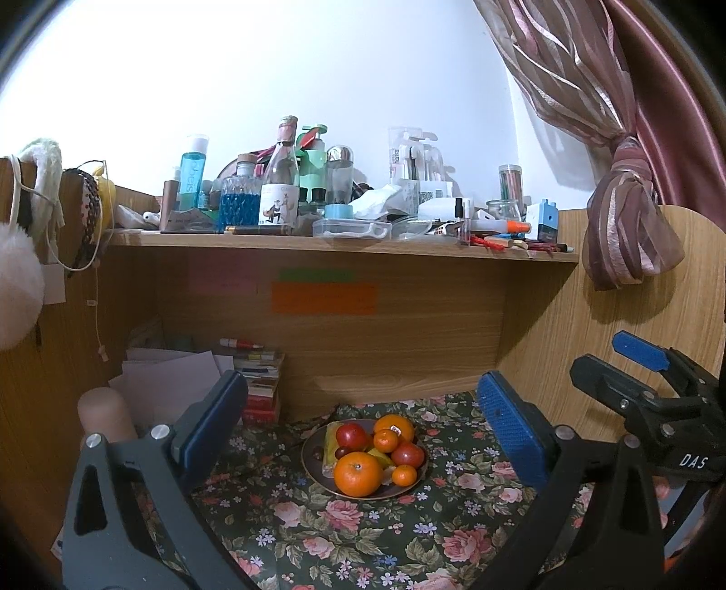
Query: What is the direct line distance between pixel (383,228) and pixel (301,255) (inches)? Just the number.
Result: 9.6
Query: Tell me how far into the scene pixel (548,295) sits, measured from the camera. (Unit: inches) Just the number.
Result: 18.1
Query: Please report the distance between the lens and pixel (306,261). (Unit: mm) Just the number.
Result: 521
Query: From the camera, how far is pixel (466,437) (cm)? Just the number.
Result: 44.2
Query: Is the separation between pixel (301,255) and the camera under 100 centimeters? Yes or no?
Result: Yes
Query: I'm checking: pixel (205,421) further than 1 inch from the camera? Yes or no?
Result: Yes
